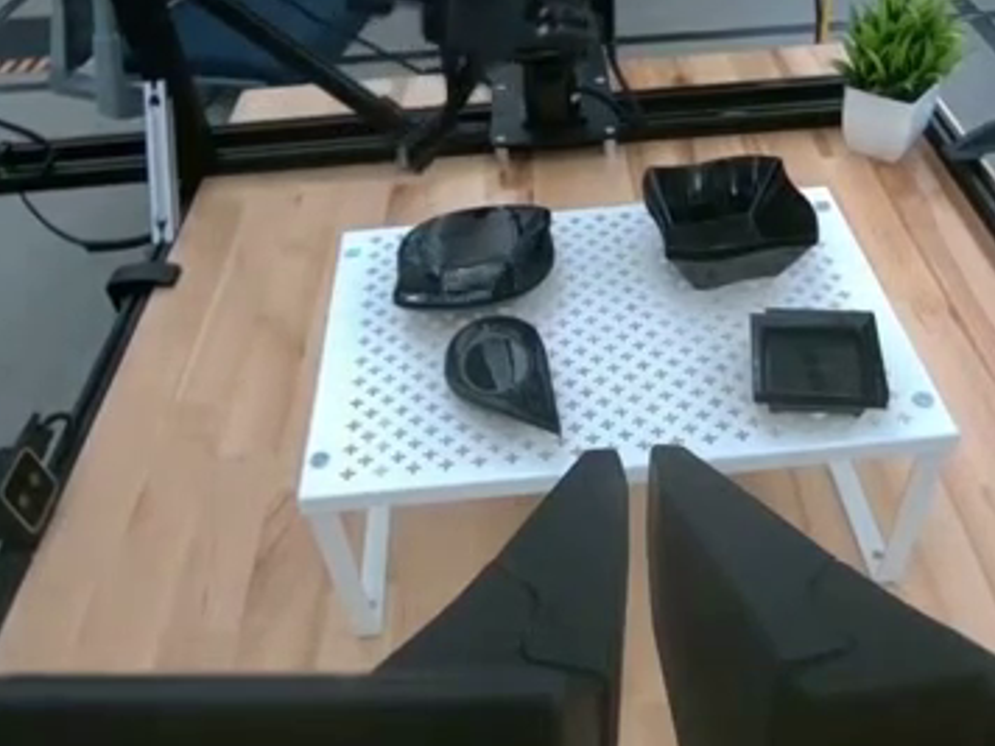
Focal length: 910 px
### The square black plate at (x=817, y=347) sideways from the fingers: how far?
My estimate is 12.1 centimeters right.

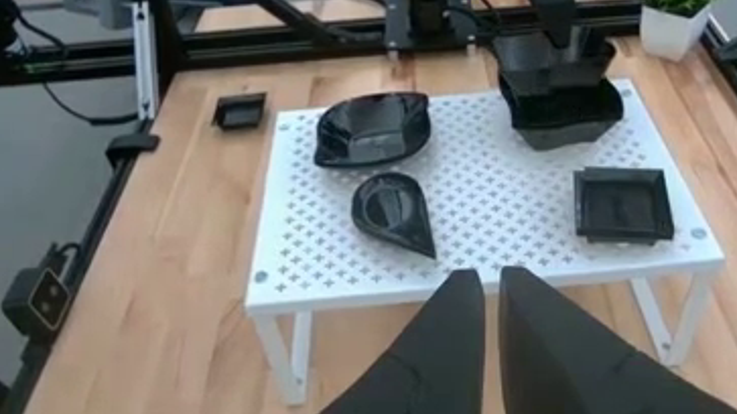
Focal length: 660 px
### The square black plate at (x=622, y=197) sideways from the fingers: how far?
My estimate is 12.1 centimeters right.

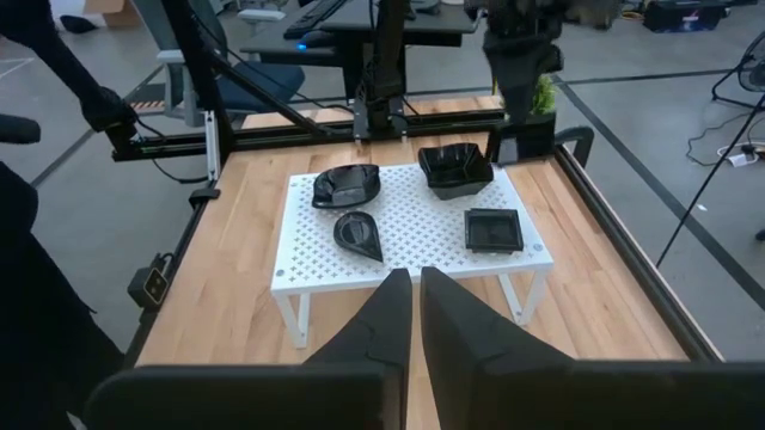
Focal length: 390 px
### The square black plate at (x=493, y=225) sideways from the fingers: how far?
My estimate is 12.1 centimeters right.

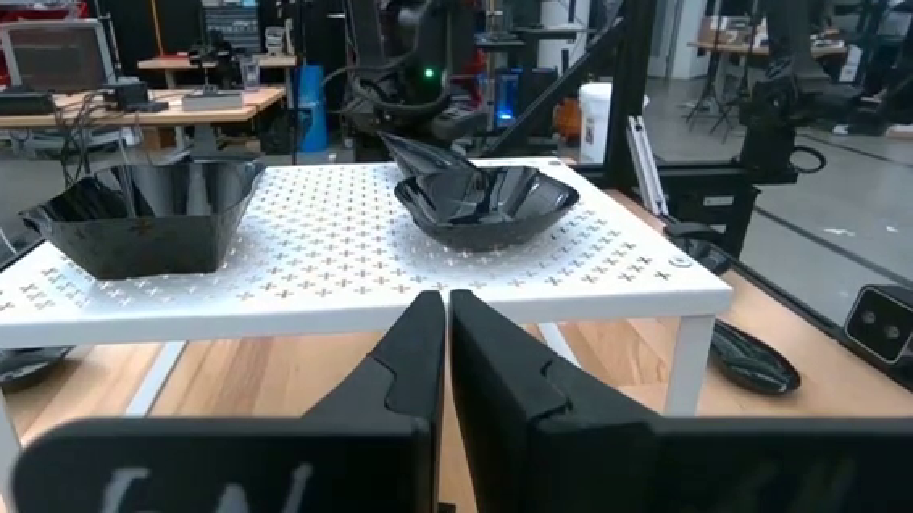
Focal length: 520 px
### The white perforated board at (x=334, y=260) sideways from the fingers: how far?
My estimate is 4.2 centimeters left.

